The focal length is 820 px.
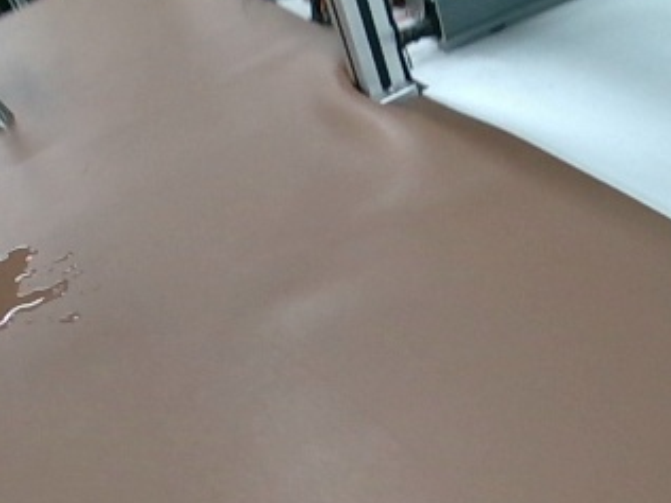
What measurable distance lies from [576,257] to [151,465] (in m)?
0.291

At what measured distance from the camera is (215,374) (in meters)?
0.536

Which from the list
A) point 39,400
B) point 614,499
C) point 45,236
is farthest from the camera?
point 45,236

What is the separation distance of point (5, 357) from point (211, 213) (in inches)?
8.37

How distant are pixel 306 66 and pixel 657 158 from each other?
0.438 m

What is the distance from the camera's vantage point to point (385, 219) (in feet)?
2.044

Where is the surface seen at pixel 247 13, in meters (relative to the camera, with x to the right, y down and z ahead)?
(-0.123, -0.323, 1.160)

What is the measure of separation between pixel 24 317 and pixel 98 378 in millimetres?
147

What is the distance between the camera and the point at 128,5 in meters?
1.432

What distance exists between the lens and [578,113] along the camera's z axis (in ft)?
2.236

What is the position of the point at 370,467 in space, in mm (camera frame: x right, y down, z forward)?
(19, 116, 433)

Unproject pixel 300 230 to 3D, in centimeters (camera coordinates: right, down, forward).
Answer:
(-2.8, -1.6, 65.0)

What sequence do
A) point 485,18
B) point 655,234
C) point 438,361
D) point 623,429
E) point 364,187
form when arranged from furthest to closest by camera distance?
point 485,18
point 364,187
point 655,234
point 438,361
point 623,429

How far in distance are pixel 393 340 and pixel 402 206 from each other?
0.149m

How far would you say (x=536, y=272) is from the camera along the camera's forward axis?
52.1 cm

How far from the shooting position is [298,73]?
3.014ft

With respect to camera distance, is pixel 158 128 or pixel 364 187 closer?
pixel 364 187

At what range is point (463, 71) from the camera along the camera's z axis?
31.96 inches

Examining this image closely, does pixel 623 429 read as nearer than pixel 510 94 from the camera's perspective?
Yes

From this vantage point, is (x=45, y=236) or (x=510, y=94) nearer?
(x=510, y=94)

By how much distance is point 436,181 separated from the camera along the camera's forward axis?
644 mm

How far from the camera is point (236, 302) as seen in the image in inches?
23.57

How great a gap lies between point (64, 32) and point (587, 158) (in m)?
1.088
